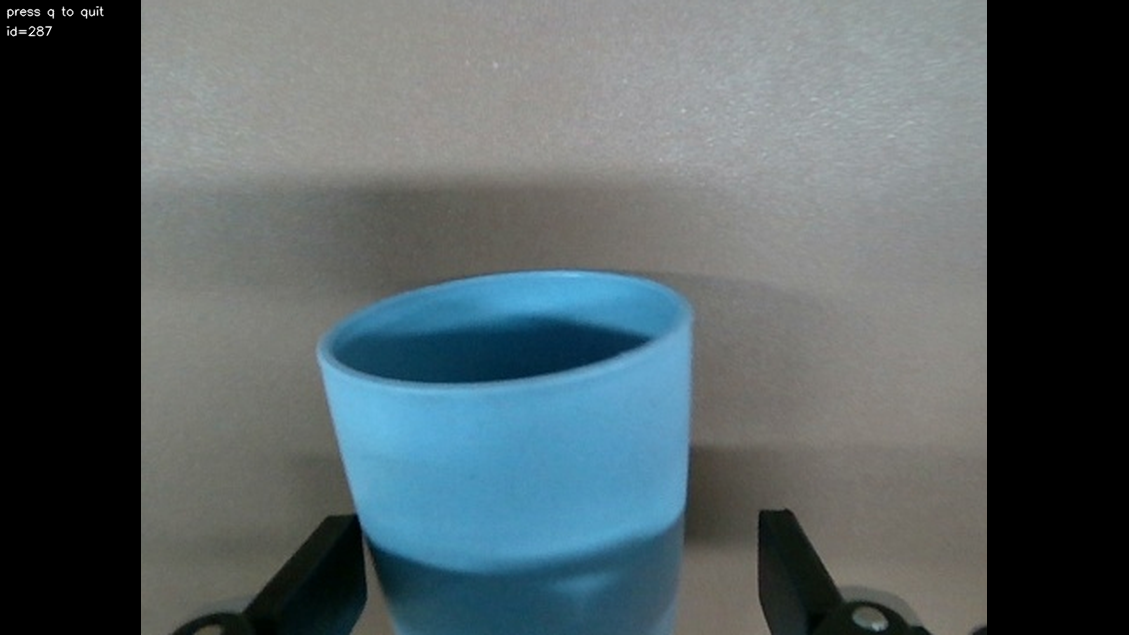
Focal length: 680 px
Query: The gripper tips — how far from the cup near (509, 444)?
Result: 6.1 centimeters
